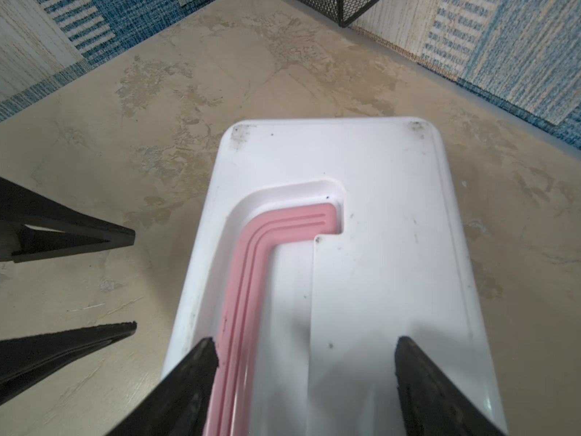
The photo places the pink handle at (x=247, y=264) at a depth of 12.8 cm.
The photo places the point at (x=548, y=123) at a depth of 28.9 cm.
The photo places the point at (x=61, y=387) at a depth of 23.5 cm.
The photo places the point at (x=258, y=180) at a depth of 14.2 cm.
